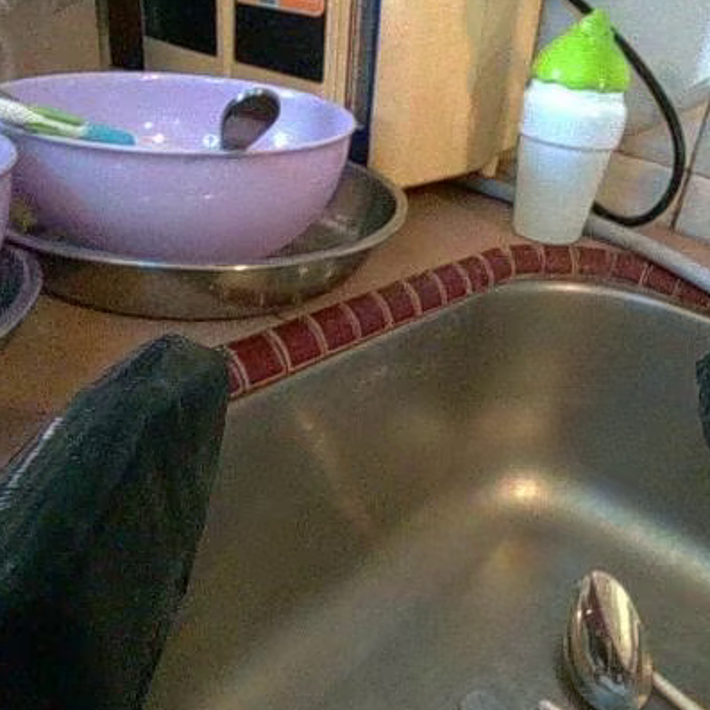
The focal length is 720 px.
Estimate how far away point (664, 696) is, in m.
0.325
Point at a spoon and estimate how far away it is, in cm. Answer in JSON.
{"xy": [253, 111], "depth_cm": 31.9}
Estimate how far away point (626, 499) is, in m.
0.392
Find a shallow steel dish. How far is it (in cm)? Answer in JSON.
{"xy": [367, 206], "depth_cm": 33.5}
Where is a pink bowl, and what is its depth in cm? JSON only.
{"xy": [169, 197], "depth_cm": 24.2}
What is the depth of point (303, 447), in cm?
28.0
